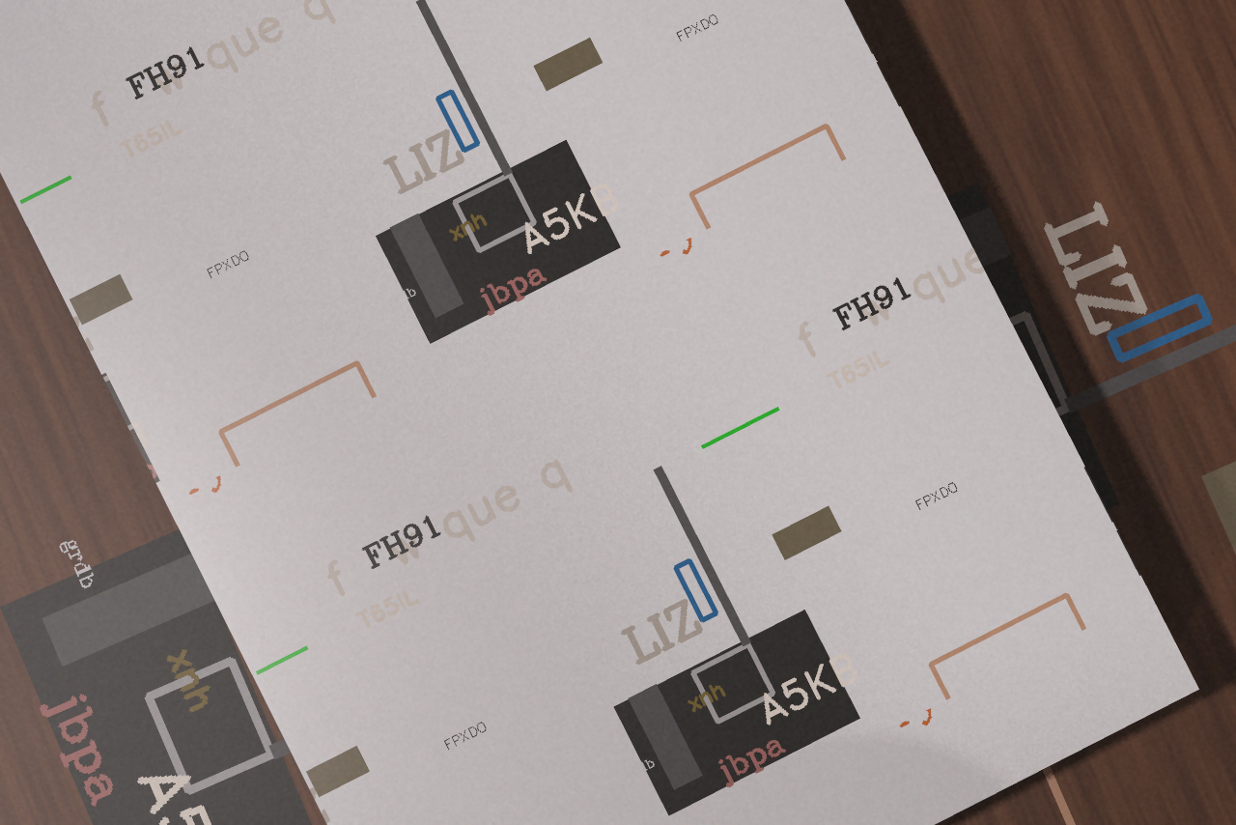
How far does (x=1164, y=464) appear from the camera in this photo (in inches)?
27.16

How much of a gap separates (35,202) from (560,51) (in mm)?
105

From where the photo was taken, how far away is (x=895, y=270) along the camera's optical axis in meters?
0.658

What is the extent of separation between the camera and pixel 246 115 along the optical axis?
0.659 meters

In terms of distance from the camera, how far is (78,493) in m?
0.688

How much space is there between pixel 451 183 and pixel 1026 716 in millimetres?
151

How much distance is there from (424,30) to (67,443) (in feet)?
0.370

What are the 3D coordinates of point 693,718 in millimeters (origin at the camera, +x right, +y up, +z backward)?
(15, -59, -654)

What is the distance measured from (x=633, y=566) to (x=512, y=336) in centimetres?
5.0

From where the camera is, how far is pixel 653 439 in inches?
25.84

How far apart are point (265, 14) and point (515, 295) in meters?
0.073

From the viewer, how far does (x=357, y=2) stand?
66.0cm

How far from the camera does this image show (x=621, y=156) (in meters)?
0.659

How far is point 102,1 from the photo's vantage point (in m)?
0.659

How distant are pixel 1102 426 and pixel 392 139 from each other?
0.155 m

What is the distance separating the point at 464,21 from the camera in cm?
66.0

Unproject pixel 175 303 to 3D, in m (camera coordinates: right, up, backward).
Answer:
(-0.085, 0.021, -0.657)

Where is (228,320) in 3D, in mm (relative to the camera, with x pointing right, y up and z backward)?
(-75, 18, -657)
